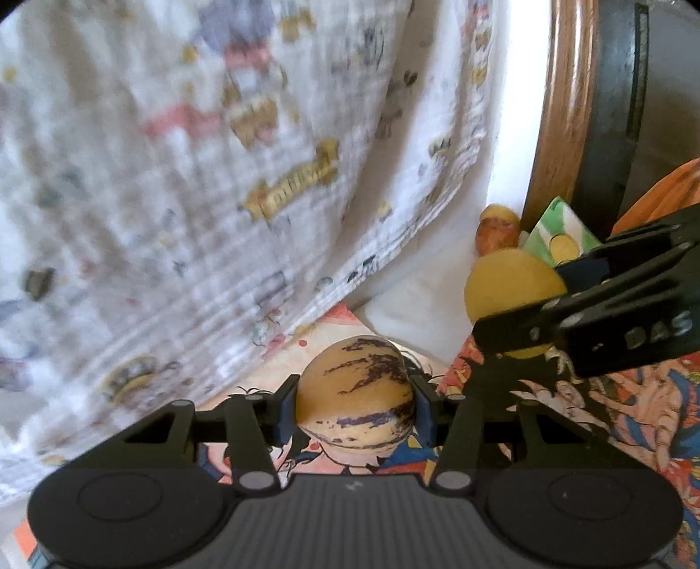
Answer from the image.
From the viewpoint of this photo, the point at [279, 201] is 18.3 centimetres away.
From the lens, the point at [307, 20] is about 13.6 centimetres away.
Measured from the camera, the point at [455, 212] is 46.1 centimetres away.
Along the camera's viewing axis, the point at [100, 478] is 4.6 centimetres out.
The camera is separated from the point at [221, 378] by 21.2 centimetres.
The distance from the point at [279, 201] to the point at [86, 328] is 12.5 centimetres.
